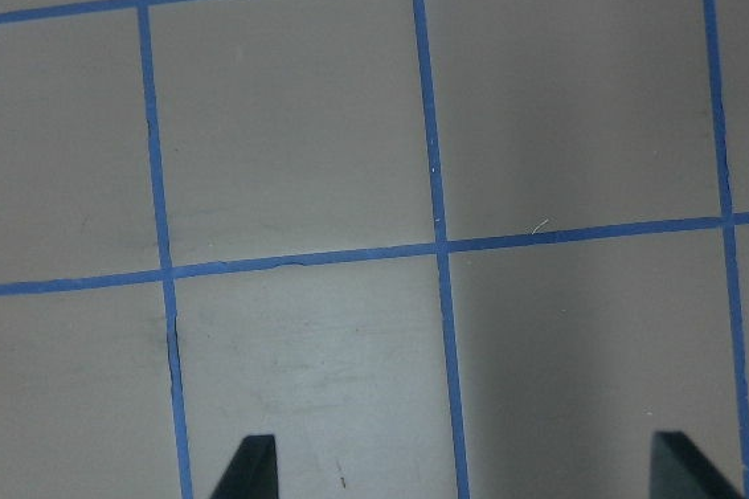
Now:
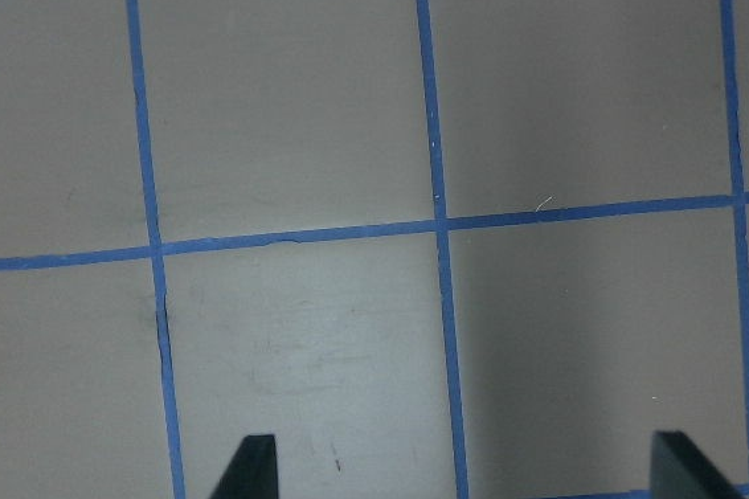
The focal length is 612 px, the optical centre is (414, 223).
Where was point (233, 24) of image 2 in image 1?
[241, 57]
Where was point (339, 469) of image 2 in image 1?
[344, 486]
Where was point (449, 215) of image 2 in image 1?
[449, 237]
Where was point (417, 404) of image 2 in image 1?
[420, 421]
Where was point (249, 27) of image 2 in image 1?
[257, 59]
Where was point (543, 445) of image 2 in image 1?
[542, 461]
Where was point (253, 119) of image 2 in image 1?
[260, 147]
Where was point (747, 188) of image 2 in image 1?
[735, 210]
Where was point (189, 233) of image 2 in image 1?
[199, 257]
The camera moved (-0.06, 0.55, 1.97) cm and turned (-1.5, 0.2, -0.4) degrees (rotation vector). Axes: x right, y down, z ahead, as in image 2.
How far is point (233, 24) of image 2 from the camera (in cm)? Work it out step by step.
Same point in image 1: (241, 57)
Lens distortion: small
Without the rotation = (241, 57) rotated by (1.5, -0.2, 0.4) degrees = (239, 38)
Parallax in y = 38 - 24 = 14 px
Pixels from centre = 38 - 223 = -185 px
Depth = (focal length * move down - pixels from centre * move ahead) / parallax = (612 * 0.55 - (-185) * 1.97) / 14 = (336.6 - (-364.45)) / 14 = 701.05 / 14 = 50.1 cm
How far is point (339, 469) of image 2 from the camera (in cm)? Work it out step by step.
Same point in image 1: (344, 486)
Lens distortion: small
Without the rotation = (344, 486) rotated by (1.5, -0.2, 0.4) degrees = (341, 467)
Parallax in x = 341 - 339 = 2 px, too small to triangulate
Depth by eye: about 51.8 cm
